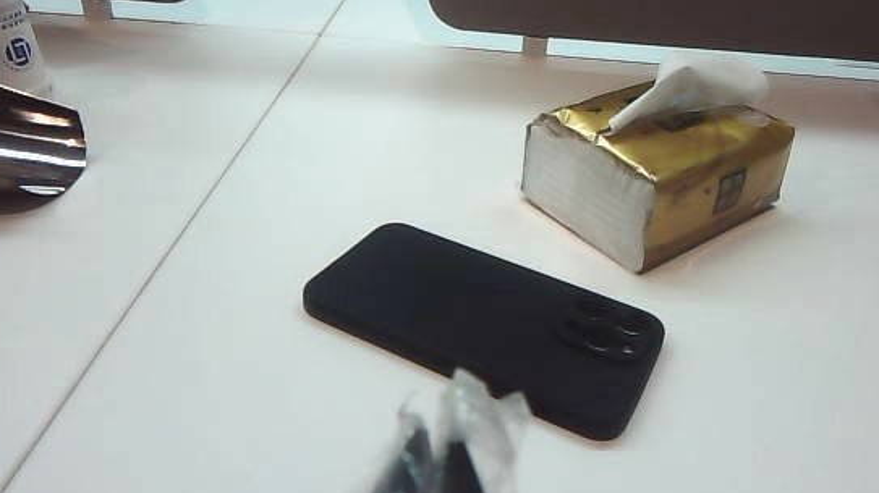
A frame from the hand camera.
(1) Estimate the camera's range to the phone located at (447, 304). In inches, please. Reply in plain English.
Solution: In camera coordinates, the phone located at (447, 304) has a depth of 13.7 in.
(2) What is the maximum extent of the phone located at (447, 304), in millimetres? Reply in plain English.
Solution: The span of the phone located at (447, 304) along its longest direction is 160 mm.
